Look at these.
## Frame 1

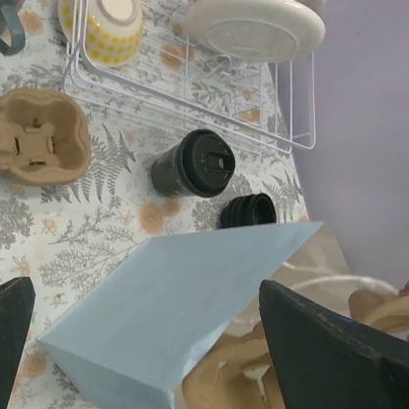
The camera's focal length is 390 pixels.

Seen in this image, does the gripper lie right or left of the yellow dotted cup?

Right

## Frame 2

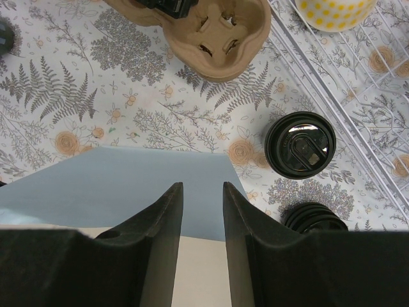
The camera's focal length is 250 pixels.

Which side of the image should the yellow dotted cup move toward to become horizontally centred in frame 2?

Left

